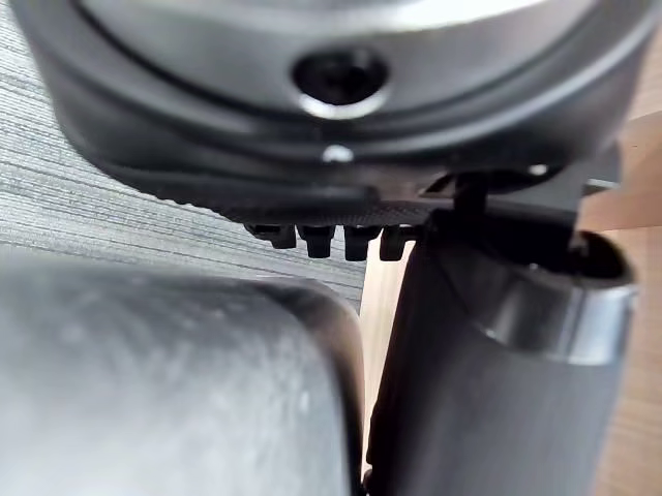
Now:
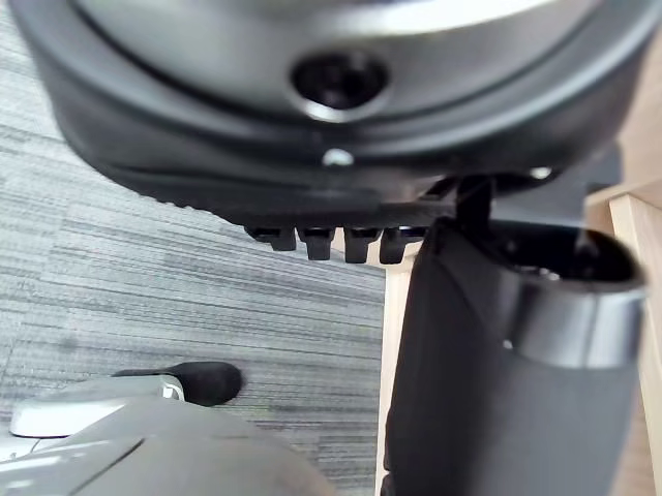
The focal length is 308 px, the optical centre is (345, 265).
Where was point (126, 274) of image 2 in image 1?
[42, 147]
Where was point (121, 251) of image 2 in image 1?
[35, 114]
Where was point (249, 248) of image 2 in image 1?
hidden
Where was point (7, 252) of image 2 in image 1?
out of view
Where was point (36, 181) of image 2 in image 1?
out of view
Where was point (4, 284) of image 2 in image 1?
out of view
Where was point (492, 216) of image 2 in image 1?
moved
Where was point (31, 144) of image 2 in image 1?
out of view
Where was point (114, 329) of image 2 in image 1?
[27, 219]
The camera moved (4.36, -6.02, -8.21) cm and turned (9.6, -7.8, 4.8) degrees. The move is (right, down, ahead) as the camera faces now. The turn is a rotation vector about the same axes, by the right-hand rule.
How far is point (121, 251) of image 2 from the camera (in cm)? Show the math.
Same point in image 1: (35, 114)
Lens distortion: too large to triangulate
Depth ≈ 50.1 cm
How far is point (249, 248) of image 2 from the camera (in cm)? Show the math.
Same point in image 1: hidden, so can't triangulate
Depth ≈ 59.8 cm
